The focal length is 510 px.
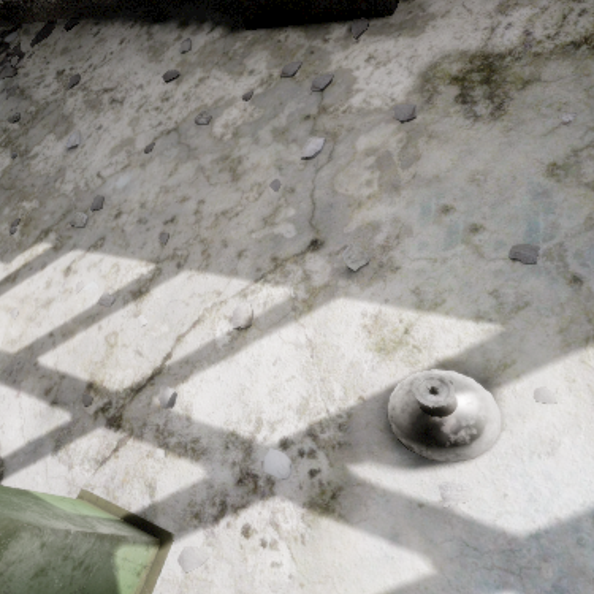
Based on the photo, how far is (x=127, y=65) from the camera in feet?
18.5

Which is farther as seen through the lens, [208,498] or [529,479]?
[208,498]

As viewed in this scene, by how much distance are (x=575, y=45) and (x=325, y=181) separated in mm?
1823

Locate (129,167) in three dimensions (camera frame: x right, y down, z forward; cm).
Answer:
(-157, -118, 486)

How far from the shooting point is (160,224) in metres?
4.35

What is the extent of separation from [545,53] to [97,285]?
12.2ft

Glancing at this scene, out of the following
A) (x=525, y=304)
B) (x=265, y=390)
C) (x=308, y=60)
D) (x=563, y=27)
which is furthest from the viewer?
(x=308, y=60)

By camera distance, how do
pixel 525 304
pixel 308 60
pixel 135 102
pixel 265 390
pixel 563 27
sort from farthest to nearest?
1. pixel 135 102
2. pixel 308 60
3. pixel 563 27
4. pixel 265 390
5. pixel 525 304

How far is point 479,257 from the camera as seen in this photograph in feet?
10.6

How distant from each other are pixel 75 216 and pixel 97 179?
44 centimetres

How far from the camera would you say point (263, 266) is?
3.76 meters

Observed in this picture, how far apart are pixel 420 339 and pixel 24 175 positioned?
15.0 feet

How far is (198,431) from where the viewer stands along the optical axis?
329 cm

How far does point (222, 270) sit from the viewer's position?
388cm

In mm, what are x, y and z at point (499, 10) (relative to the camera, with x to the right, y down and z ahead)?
(1462, -2043, 4123)

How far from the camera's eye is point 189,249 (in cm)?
410

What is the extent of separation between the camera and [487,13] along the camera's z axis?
4153 millimetres

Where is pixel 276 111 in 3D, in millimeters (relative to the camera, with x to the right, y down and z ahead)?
(-185, -1504, 4481)

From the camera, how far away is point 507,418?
8.89 feet

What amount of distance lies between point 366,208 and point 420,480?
1897mm

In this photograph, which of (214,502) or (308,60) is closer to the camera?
(214,502)

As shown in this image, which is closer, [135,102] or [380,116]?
[380,116]

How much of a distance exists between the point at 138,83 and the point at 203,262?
2.52m
